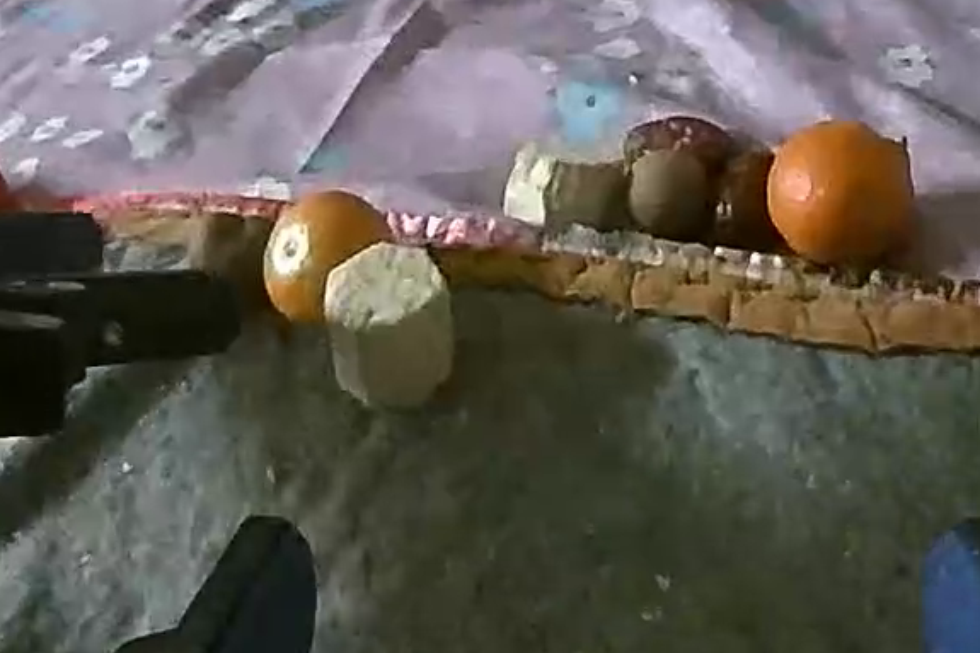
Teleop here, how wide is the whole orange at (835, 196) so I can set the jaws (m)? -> Maybe 0.034 metres.
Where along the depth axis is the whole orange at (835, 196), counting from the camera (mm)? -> It's about 232 millimetres away.
